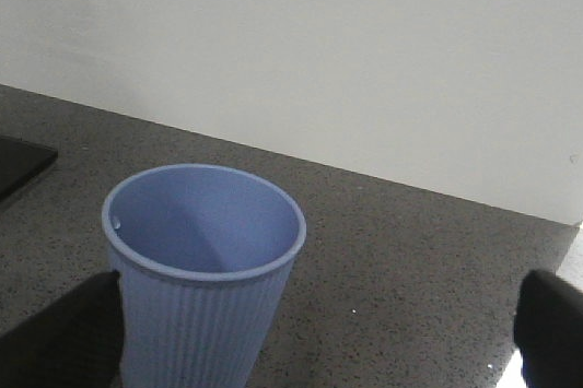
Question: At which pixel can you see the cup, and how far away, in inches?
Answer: (199, 291), 7.7 in

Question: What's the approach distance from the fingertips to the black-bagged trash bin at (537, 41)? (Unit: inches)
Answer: I can't see the black-bagged trash bin here.

